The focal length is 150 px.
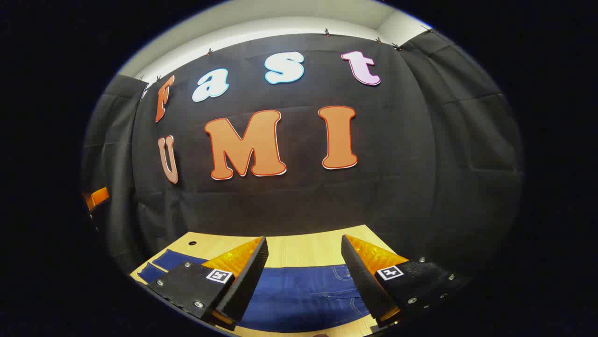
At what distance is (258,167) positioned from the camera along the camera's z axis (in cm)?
63.2

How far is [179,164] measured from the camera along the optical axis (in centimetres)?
62.6

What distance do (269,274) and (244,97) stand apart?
0.85m

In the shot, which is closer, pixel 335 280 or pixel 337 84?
pixel 335 280

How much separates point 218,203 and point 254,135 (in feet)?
1.37

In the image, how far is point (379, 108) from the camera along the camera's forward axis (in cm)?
62.0

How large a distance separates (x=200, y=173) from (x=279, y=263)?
0.59 meters

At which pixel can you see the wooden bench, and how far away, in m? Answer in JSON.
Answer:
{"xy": [303, 245], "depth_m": 0.575}

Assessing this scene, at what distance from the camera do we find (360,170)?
643 millimetres

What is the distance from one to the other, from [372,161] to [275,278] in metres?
0.67

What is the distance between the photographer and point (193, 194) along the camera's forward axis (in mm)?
649

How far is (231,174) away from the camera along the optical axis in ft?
2.09

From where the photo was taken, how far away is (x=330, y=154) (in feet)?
2.06

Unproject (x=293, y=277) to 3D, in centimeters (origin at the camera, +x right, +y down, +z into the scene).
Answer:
(-2.0, 38.5, 37.0)

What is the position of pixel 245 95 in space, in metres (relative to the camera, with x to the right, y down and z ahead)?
(-0.265, -0.429, 0.614)

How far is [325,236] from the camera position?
63.3cm

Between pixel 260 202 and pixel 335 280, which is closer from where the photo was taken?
pixel 335 280
